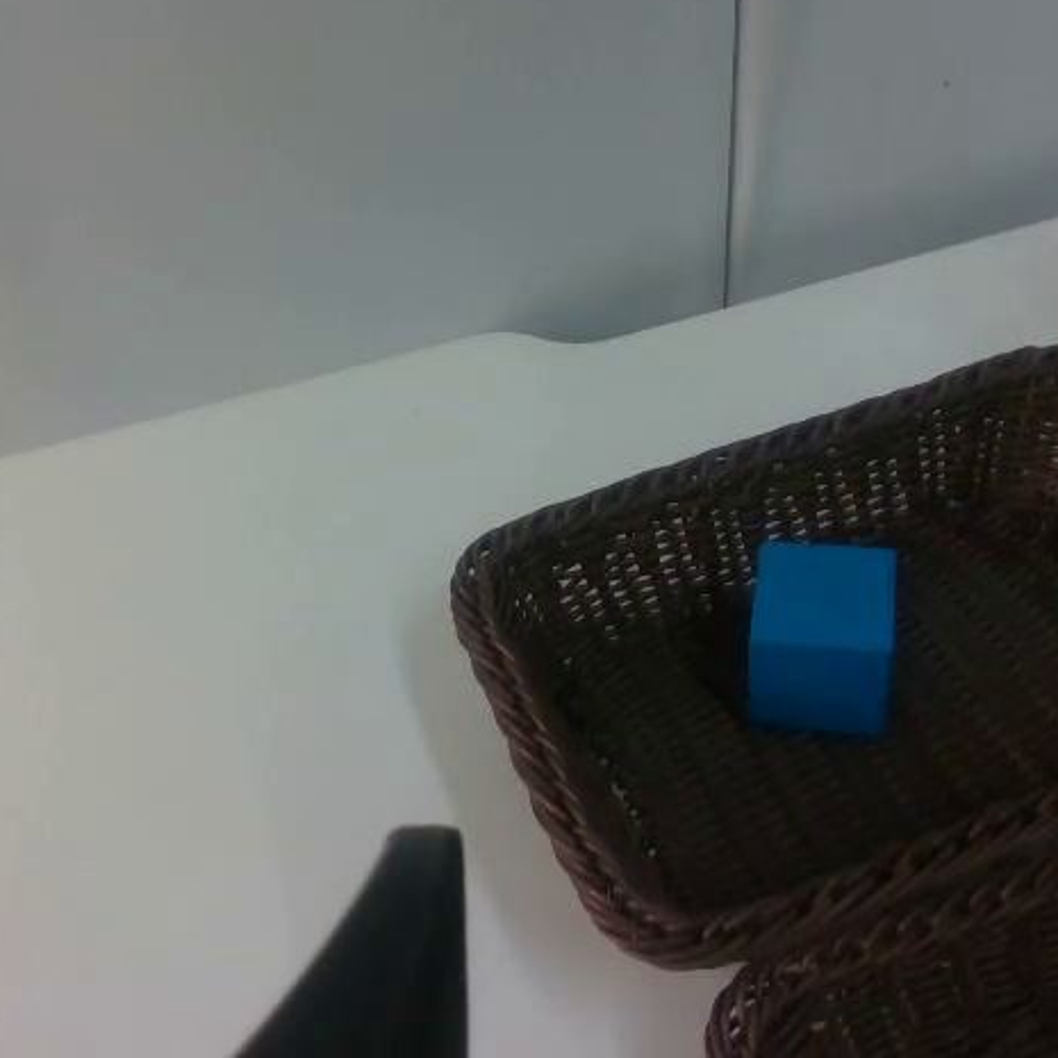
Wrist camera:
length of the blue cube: 0.068 metres
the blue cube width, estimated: 0.048 metres
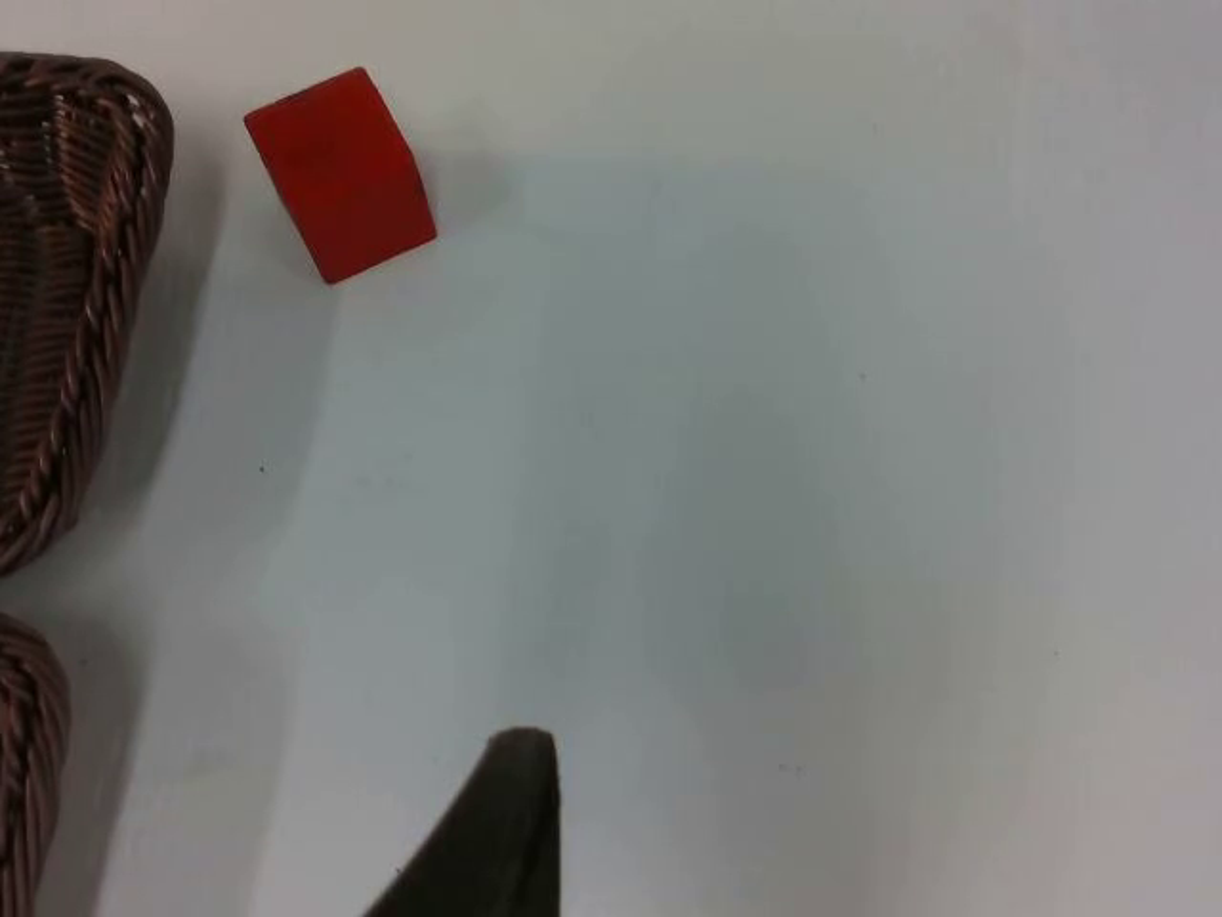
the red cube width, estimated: 0.048 metres
